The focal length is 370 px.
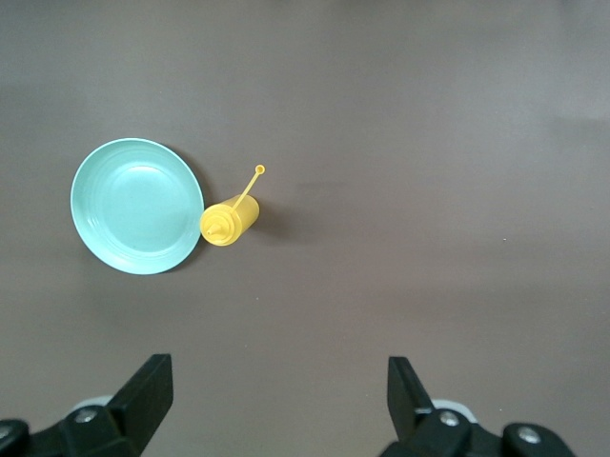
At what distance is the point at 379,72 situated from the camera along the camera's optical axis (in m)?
0.508

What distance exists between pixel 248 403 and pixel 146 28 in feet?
1.944

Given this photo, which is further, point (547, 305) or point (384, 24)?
point (547, 305)

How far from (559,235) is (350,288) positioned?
0.317 metres

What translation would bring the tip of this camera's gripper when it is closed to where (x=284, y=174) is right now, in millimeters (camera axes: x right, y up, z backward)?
(-23, 141, -375)

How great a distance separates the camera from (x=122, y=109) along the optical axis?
53.3 cm

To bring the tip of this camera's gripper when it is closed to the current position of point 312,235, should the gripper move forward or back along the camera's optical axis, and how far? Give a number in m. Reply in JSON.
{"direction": "forward", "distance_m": 0.388}

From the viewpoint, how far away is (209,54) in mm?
514

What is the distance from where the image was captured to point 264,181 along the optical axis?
0.542 m

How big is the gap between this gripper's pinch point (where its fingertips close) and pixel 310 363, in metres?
0.453

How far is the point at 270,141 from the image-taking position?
20.90 inches

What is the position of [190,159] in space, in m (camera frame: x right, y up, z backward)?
(-0.172, 0.104, -0.541)

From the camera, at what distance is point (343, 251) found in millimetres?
554

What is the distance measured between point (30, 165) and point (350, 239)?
1.633 ft

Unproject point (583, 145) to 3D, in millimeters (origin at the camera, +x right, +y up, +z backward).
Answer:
(388, 119, -512)

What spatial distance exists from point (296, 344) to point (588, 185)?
1.604ft

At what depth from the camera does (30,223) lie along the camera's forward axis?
57.1 cm

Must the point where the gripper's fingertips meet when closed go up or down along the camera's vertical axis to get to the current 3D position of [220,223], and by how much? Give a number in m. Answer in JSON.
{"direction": "up", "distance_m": 0.067}

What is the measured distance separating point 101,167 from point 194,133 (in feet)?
0.479

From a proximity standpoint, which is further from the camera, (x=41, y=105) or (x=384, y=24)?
(x=41, y=105)

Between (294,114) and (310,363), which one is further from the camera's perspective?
(310,363)

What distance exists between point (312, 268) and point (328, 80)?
0.273 m

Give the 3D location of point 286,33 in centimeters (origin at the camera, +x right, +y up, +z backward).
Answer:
(-2.9, 27.0, -50.4)

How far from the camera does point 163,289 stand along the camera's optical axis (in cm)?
58.0

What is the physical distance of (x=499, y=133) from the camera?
514mm
